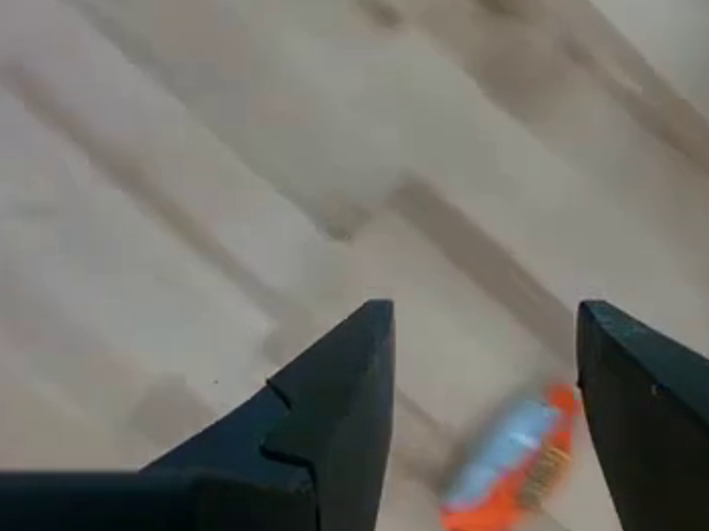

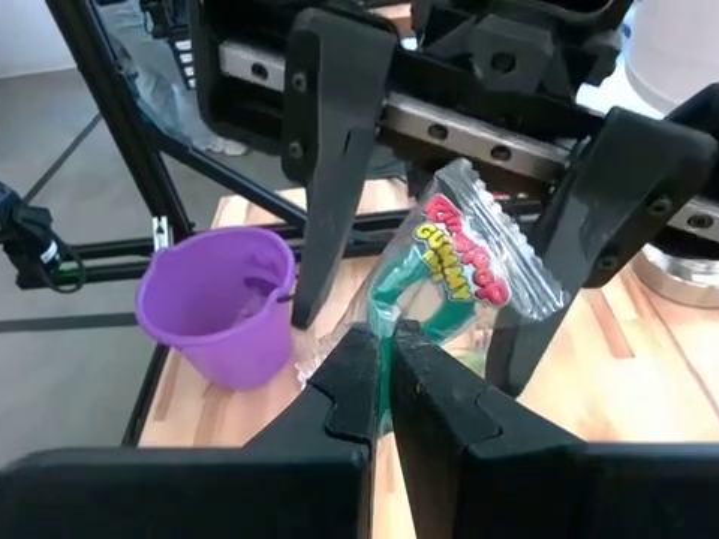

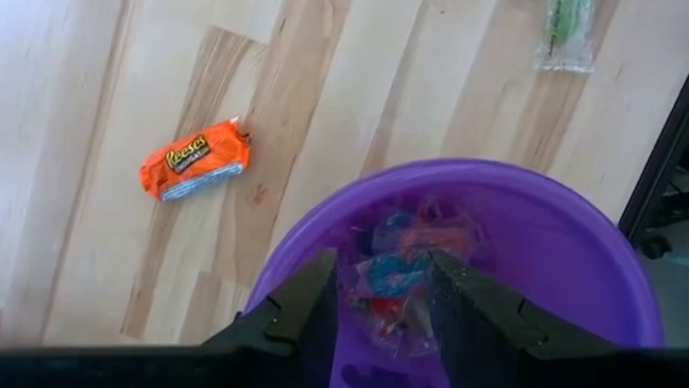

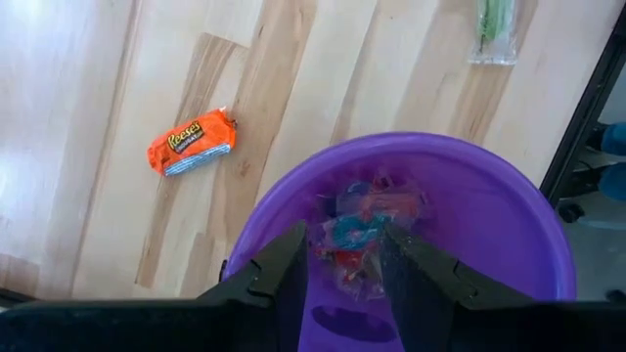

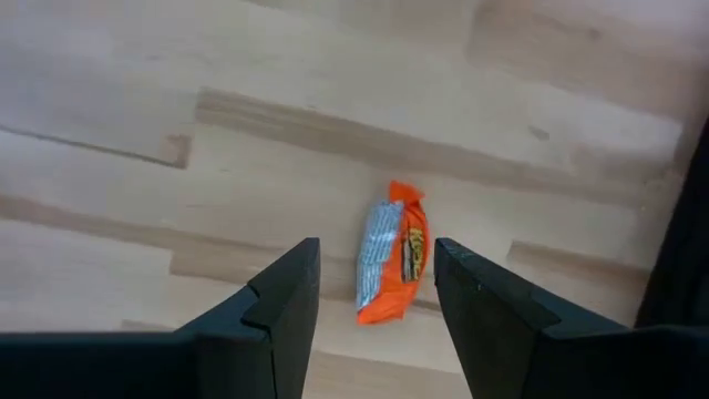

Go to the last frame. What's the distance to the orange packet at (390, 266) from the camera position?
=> approximately 18.6 cm
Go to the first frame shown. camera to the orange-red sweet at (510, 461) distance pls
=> approximately 26.6 cm
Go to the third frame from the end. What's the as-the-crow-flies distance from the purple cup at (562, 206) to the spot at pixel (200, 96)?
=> approximately 23.1 cm
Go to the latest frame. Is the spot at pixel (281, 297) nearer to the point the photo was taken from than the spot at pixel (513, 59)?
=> yes
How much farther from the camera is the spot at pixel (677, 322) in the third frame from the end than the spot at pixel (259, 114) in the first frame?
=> 84.2 cm
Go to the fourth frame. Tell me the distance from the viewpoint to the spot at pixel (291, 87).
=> approximately 26.4 cm
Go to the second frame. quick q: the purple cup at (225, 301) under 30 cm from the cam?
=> no
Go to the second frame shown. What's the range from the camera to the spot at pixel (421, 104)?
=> approximately 14.7 cm
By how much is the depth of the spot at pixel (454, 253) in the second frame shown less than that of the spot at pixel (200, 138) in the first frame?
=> 17.3 cm
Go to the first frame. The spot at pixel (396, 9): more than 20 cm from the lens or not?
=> yes
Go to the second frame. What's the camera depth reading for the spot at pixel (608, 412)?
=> approximately 48.3 cm
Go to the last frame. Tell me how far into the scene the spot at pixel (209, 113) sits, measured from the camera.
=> approximately 18.2 cm
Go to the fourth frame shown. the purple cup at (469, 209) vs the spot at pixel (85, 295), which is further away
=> the spot at pixel (85, 295)
